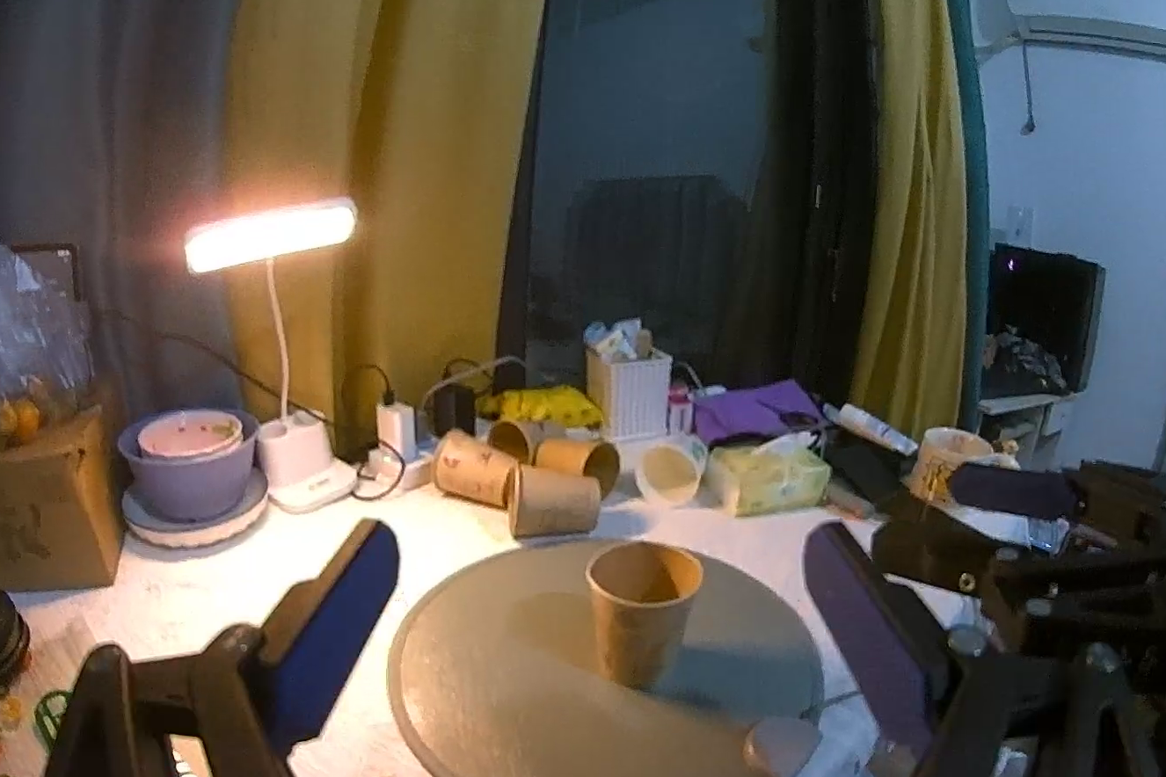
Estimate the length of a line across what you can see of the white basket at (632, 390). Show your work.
Real size ≈ 11.3 cm
Edges: (589, 394), (668, 395)
Size in pixels = sqrt((668 - 589)^2 + (395 - 394)^2) = 79 px
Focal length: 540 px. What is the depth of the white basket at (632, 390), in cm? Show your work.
Distance from the camera = focal length * real size / size in pixels = 540 * 11.3 / 79 = 77.2 cm
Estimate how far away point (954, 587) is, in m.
0.121
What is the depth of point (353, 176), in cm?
54.9
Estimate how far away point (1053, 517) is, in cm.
15.3
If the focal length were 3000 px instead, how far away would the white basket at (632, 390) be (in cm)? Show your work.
Distance from the camera = focal length * real size / size in pixels = 3000 * 11.3 / 79 = 429.1 cm
